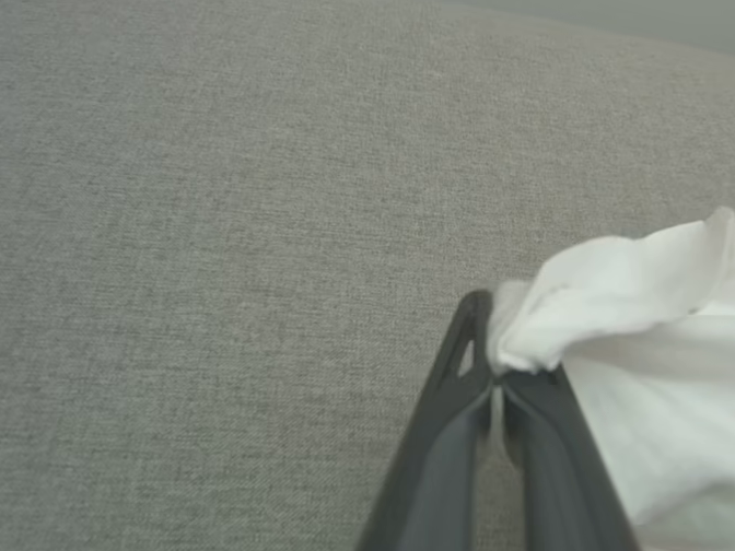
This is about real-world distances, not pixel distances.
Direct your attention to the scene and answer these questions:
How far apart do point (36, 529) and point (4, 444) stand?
2.6 cm

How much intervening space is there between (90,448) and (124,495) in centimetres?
1.7

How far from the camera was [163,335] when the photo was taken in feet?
0.59

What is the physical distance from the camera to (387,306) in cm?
18.7

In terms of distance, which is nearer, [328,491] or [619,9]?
[328,491]

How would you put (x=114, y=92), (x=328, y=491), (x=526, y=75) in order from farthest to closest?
(x=526, y=75) > (x=114, y=92) > (x=328, y=491)

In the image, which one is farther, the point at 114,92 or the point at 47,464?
the point at 114,92

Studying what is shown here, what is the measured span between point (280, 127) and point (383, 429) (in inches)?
5.61

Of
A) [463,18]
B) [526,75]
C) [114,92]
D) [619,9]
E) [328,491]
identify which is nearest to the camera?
[328,491]

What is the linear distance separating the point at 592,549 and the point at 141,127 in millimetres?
235

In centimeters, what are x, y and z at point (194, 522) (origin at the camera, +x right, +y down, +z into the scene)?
(-4.4, 6.4, 14.9)

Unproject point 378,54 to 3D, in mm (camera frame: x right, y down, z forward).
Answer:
(7, -120, 289)

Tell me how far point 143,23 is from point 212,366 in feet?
0.68

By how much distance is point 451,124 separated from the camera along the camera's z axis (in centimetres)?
25.0

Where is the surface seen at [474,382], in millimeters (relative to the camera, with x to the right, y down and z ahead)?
(16, 16, 79)

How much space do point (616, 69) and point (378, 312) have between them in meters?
0.24

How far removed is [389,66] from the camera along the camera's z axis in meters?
0.28

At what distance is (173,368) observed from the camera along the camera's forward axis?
0.17 m

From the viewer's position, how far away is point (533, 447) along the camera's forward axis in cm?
6.9

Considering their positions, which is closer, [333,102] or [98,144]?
[98,144]

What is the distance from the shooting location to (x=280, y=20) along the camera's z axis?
0.31m

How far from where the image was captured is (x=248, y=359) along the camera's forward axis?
0.17 m

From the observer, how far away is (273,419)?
0.16 meters
